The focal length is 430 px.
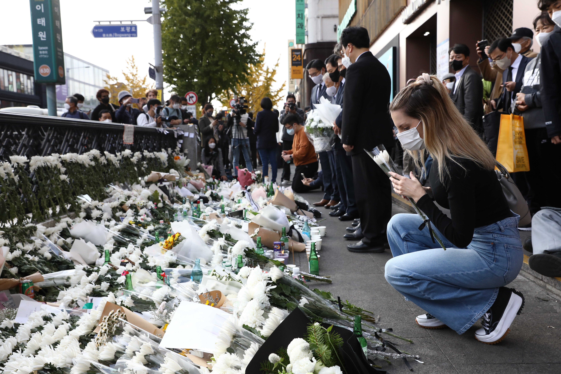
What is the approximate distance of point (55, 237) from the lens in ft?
14.1

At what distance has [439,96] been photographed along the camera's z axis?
8.50ft

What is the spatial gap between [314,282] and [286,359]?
7.00 feet

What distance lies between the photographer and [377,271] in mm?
4125

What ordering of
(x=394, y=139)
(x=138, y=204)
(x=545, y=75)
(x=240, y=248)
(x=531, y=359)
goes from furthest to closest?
1. (x=138, y=204)
2. (x=394, y=139)
3. (x=545, y=75)
4. (x=240, y=248)
5. (x=531, y=359)

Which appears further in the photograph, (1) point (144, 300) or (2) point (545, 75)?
(2) point (545, 75)

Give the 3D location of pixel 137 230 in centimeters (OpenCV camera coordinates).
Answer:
(-168, 51, 507)

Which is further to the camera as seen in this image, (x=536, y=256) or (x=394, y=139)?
(x=394, y=139)

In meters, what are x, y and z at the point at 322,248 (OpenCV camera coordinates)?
(0.50, 0.72, 5.11)

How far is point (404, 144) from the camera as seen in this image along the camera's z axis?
9.03 ft

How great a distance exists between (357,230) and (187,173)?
6146mm

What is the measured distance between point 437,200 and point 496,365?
3.19 feet

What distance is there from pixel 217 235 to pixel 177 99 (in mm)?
9764

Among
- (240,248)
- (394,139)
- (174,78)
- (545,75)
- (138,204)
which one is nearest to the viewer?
(240,248)

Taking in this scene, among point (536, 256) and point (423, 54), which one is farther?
point (423, 54)

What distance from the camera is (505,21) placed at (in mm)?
7199

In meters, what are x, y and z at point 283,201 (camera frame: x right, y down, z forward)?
(0.04, 0.21, 6.29)

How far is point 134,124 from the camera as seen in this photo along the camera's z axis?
1033cm

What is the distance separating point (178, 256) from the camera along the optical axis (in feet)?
12.2

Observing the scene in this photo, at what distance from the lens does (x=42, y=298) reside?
3.35m

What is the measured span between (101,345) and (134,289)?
1.01 metres

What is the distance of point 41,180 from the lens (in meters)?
4.84

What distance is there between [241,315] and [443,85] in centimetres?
184
